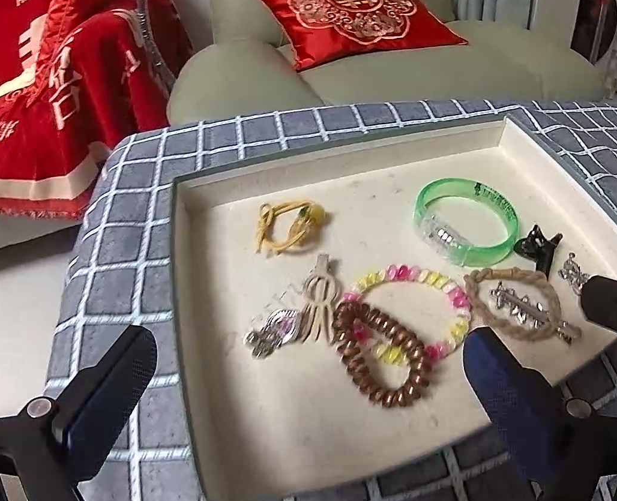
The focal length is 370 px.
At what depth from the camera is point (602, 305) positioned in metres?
0.108

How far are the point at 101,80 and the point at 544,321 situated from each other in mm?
772

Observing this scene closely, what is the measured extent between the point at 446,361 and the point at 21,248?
1.319 metres

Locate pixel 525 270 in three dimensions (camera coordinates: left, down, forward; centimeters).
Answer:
(-13.7, 1.5, 20.5)

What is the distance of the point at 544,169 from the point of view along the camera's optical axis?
0.840 feet

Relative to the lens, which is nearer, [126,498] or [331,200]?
[126,498]

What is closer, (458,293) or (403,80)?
(458,293)

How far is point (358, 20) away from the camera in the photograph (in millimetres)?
694

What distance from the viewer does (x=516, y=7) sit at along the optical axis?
840mm

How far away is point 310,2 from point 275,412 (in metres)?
0.848

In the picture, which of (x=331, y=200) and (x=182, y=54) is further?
(x=182, y=54)

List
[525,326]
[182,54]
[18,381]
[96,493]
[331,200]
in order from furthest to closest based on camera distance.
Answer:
[182,54]
[18,381]
[331,200]
[525,326]
[96,493]

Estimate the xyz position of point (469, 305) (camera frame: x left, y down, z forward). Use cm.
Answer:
(-9.1, 3.2, 19.5)

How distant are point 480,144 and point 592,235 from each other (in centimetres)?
13.0

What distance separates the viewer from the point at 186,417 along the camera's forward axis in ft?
0.452

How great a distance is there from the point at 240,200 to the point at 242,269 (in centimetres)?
6.5

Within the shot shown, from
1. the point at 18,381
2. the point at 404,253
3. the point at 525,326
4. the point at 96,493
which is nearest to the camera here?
the point at 96,493

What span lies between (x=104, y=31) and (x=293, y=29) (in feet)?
1.376

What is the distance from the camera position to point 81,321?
7.94 inches

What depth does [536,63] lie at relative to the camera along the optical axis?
643mm

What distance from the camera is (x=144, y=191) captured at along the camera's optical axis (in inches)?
11.40

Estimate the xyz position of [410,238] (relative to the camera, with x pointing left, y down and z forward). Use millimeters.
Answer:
(-67, -7, 236)

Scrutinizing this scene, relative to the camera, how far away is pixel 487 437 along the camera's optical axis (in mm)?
152
